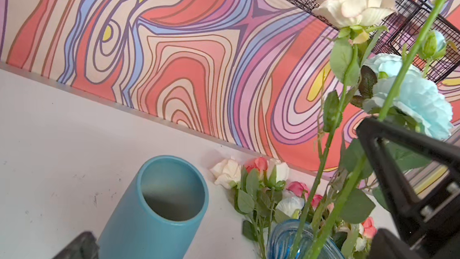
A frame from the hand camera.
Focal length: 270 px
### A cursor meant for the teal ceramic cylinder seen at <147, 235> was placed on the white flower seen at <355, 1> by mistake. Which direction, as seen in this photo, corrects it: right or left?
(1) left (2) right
1

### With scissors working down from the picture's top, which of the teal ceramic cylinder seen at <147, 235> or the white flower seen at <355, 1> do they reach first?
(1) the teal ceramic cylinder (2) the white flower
2

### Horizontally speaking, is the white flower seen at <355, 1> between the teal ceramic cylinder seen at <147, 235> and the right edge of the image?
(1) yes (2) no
1

